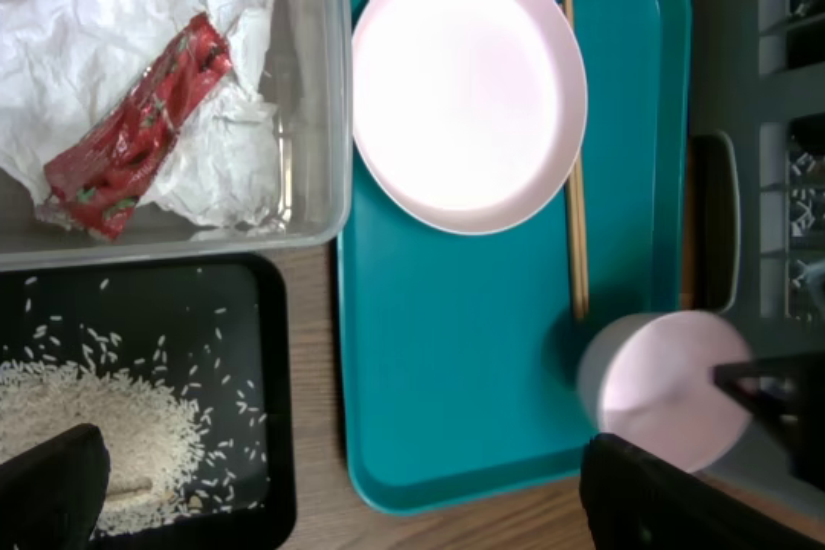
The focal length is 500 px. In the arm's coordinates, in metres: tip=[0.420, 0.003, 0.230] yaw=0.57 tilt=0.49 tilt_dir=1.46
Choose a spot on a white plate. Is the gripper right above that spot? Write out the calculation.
White plate: pixel (469, 77)
Going straight down, the gripper lands at: (228, 300)
Gap right in the picture ≈ 0.169 m
Gap up in the picture ≈ 0.156 m
Picture right, in the arm's axes = (cos(yaw), sin(yaw)) = (cos(0.57), sin(0.57)) = (0.842, 0.540)
Picture up, in the arm's axes = (-sin(yaw), cos(yaw)) = (-0.540, 0.842)
Move = gap right × picture right + gap up × picture up = 0.169 × (0.842, 0.540) + 0.156 × (-0.540, 0.842) = (0.058, 0.223) m
Target = tip + move = (0.420, 0.003) + (0.058, 0.223) = (0.478, 0.226) m
Length of the move = √(0.058² + 0.223²) = 0.230 m
Lined up (within 0.02 m)? 0.230 ≥ 0.02, so no
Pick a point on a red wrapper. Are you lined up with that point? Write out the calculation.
Red wrapper: pixel (103, 173)
Going straight down, the gripper lands at: (228, 300)
Gap right in the picture ≈ -0.064 m
Gap up in the picture ≈ 0.071 m
Picture right, in the arm's axes = (cos(yaw), sin(yaw)) = (cos(0.57), sin(0.57)) = (0.842, 0.540)
Picture up, in the arm's axes = (-sin(yaw), cos(yaw)) = (-0.540, 0.842)
Move = gap right × picture right + gap up × picture up = -0.064 × (0.842, 0.540) + 0.071 × (-0.540, 0.842) = (-0.092, 0.025) m
Target = tip + move = (0.420, 0.003) + (-0.092, 0.025) = (0.328, 0.028) m
Length of the move = √((-0.092)² + 0.025²) = 0.095 m
Lined up (within 0.02 m)? 0.095 ≥ 0.02, so no
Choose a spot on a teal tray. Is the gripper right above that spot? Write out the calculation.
Teal tray: pixel (469, 428)
Going straight down, the gripper lands at: (228, 300)
Gap right in the picture ≈ 0.183 m
Gap up in the picture ≈ -0.107 m
Picture right, in the arm's axes = (cos(yaw), sin(yaw)) = (cos(0.57), sin(0.57)) = (0.842, 0.540)
Picture up, in the arm's axes = (-sin(yaw), cos(yaw)) = (-0.540, 0.842)
Move = gap right × picture right + gap up × picture up = 0.183 × (0.842, 0.540) + (-0.107) × (-0.540, 0.842) = (0.212, 0.009) m
Target = tip + move = (0.420, 0.003) + (0.212, 0.009) = (0.632, 0.012) m
Length of the move = √(0.212² + 0.009²) = 0.212 m
Lined up (within 0.02 m)? 0.212 ≥ 0.02, so no
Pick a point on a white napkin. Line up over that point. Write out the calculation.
White napkin: pixel (14, 69)
Going straight down, the gripper lands at: (228, 300)
Gap right in the picture ≈ -0.109 m
Gap up in the picture ≈ 0.126 m
Picture right, in the arm's axes = (cos(yaw), sin(yaw)) = (cos(0.57), sin(0.57)) = (0.842, 0.540)
Picture up, in the arm's axes = (-sin(yaw), cos(yaw)) = (-0.540, 0.842)
Move = gap right × picture right + gap up × picture up = -0.109 × (0.842, 0.540) + 0.126 × (-0.540, 0.842) = (-0.160, 0.047) m
Target = tip + move = (0.420, 0.003) + (-0.160, 0.047) = (0.260, 0.050) m
Length of the move = √((-0.160)² + 0.047²) = 0.167 m
Lined up to begin with (within 0.02 m)? 0.167 ≥ 0.02, so no
